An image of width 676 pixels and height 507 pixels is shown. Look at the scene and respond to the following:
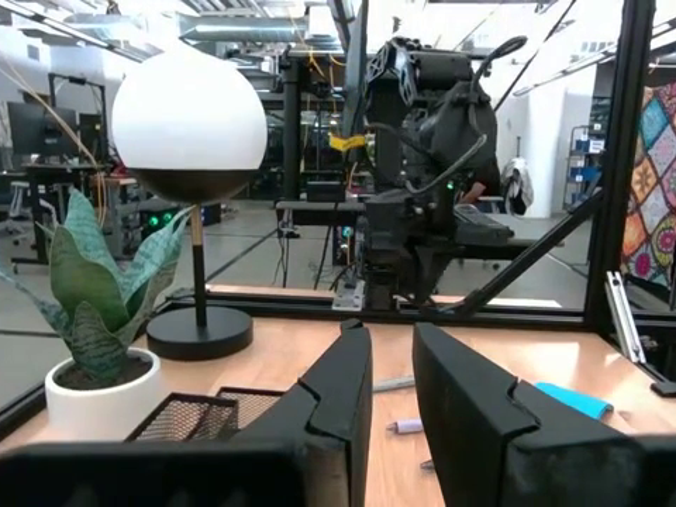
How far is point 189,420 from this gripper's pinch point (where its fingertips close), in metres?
0.270

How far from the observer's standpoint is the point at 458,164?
44.6 cm

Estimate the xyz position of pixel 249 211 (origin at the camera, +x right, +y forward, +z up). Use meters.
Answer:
(-1.219, 6.363, 0.576)

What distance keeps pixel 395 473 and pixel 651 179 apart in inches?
164.28

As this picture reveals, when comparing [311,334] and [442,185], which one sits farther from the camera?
[311,334]

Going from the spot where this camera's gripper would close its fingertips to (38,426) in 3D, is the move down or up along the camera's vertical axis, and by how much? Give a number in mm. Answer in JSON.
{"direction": "down", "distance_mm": 156}

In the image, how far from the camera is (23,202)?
4.999 meters

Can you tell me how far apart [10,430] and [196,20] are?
18.301ft

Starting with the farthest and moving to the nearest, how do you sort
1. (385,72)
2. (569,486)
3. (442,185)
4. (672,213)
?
(672,213) > (385,72) > (442,185) > (569,486)

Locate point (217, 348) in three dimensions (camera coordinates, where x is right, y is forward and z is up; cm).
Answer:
(-16.5, 62.7, -13.1)

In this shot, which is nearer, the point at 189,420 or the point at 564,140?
the point at 189,420

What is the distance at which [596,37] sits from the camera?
4.548 metres

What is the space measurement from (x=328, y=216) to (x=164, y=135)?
752mm

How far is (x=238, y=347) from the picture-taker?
2.139 ft

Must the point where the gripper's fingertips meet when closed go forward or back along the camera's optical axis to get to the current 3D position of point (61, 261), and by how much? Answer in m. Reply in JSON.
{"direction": "forward", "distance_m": 0.245}

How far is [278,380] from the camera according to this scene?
1.863 ft

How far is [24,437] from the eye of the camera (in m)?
0.446

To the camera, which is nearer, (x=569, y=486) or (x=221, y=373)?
(x=569, y=486)

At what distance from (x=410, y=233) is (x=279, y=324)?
331 millimetres

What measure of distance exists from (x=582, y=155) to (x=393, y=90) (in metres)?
5.084

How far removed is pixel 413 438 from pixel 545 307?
484mm

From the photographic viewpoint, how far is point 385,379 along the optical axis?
572 mm

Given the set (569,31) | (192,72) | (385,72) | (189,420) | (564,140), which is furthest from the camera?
(564,140)

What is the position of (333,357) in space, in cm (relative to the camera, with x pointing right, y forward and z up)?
(-0.1, 8.5, -1.9)

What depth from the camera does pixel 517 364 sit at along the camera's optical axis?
0.631 metres

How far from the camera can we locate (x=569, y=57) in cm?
470.7

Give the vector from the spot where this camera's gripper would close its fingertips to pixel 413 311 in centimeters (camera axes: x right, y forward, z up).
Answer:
(11.8, 67.3, -8.0)
